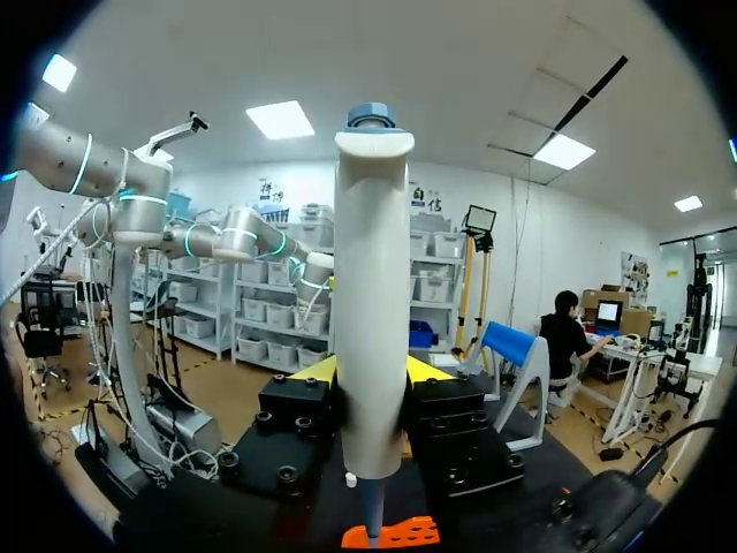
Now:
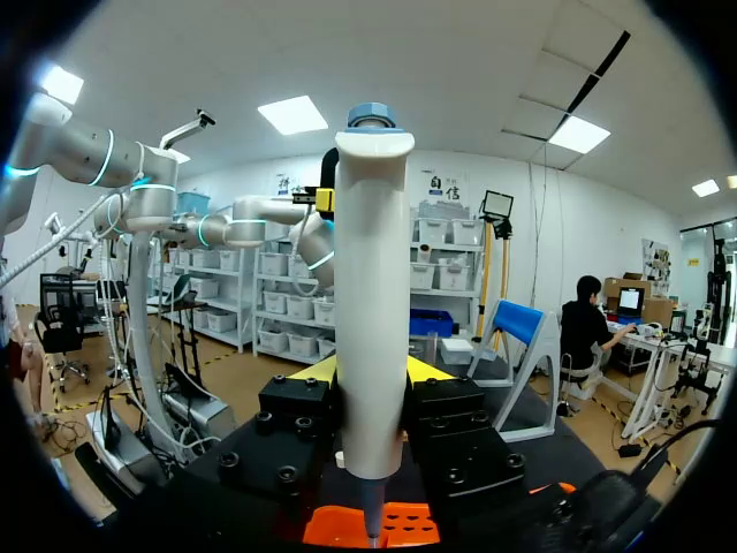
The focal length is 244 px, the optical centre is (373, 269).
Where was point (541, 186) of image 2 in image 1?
[523, 200]
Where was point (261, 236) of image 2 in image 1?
[251, 248]
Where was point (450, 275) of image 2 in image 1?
[431, 287]
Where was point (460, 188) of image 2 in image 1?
[442, 200]
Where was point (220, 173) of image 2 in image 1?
[202, 174]
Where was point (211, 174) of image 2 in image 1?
[194, 175]
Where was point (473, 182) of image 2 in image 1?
[456, 195]
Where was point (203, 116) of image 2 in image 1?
[195, 120]
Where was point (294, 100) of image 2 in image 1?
[283, 105]
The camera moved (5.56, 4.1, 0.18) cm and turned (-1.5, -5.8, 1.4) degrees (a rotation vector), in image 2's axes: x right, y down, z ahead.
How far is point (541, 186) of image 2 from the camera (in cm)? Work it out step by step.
Match in image 1: (523, 200)
Lens distortion: too large to triangulate
Estimated depth ~ 244.7 cm
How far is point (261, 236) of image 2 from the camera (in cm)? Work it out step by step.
Match in image 1: (251, 248)
Lens distortion: too large to triangulate
Estimated depth ~ 76.8 cm
